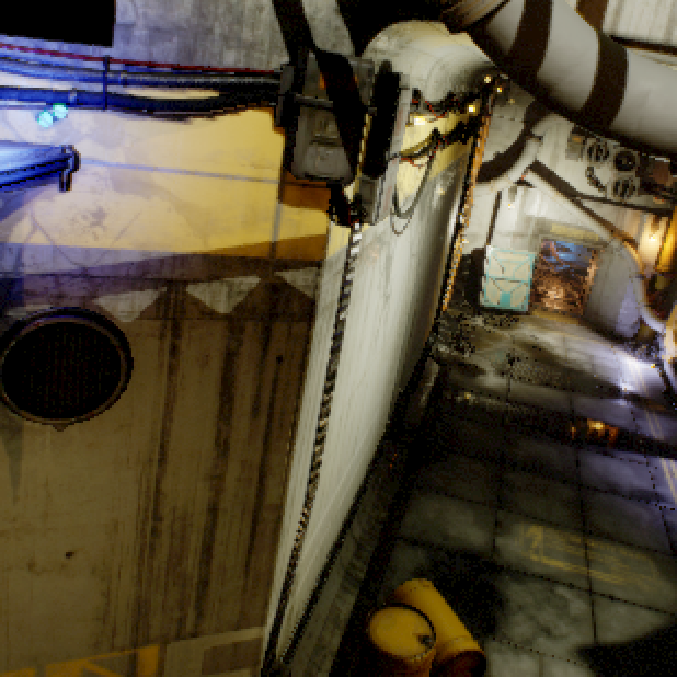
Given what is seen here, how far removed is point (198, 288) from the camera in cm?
496

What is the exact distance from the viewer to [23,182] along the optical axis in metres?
4.07

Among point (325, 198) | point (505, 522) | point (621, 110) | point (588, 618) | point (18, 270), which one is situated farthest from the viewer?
point (505, 522)

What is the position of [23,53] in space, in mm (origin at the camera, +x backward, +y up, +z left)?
(-4038, 1636, 1784)

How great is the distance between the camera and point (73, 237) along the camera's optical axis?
14.9 ft

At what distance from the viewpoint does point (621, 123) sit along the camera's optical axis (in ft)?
12.1

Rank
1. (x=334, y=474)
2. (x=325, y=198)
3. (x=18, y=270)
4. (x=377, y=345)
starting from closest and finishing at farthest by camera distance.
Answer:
(x=18, y=270)
(x=325, y=198)
(x=334, y=474)
(x=377, y=345)

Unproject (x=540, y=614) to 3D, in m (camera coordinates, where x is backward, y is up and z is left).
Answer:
(-9.97, -3.80, -2.84)

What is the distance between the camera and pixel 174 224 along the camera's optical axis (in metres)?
4.72

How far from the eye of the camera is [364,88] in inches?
171

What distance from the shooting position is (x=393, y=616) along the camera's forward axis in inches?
313

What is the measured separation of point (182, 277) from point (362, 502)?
7.18 meters

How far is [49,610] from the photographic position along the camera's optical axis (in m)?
5.64

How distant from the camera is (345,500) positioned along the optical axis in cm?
941

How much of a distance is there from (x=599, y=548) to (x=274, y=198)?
9273mm

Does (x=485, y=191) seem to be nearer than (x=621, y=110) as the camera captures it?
No

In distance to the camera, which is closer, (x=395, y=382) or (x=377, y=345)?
(x=377, y=345)

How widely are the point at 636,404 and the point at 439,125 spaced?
10785 millimetres

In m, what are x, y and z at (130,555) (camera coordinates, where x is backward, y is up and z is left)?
(-5.67, -1.61, 1.54)

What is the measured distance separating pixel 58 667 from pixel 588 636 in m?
6.90

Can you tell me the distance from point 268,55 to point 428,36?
67.8 inches

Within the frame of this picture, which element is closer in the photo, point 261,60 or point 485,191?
point 261,60

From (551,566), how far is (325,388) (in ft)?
21.5
